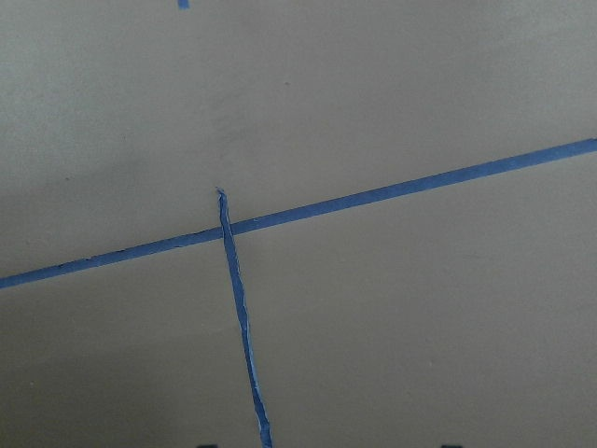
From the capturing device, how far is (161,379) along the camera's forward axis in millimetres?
375

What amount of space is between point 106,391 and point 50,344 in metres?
0.070

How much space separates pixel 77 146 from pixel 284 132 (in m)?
0.199

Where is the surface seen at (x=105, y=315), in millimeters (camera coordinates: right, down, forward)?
(-173, 79, 390)

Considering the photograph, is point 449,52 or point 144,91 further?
point 144,91

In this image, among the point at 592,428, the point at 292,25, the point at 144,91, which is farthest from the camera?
the point at 144,91

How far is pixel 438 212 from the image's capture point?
13.34 inches

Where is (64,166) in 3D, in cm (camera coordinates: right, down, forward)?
(-22.0, -5.6, 40.7)

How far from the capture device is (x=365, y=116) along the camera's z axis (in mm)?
355

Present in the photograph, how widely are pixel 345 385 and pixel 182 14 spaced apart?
13.83 inches

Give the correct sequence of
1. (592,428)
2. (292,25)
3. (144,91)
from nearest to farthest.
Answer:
(592,428) < (292,25) < (144,91)

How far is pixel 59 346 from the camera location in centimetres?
39.7

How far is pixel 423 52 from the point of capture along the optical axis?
1.142 feet

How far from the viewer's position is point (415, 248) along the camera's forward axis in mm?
341

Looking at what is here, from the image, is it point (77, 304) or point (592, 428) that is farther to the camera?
point (77, 304)

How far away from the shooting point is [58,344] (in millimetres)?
397

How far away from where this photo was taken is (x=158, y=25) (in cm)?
39.6

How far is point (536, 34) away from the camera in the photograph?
33.2cm

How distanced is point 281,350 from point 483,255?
0.579ft

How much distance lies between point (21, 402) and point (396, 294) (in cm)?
35.7

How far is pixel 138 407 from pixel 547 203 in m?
0.373

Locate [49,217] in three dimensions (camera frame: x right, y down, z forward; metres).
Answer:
(-0.234, -0.009, 0.407)

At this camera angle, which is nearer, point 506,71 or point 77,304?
point 506,71
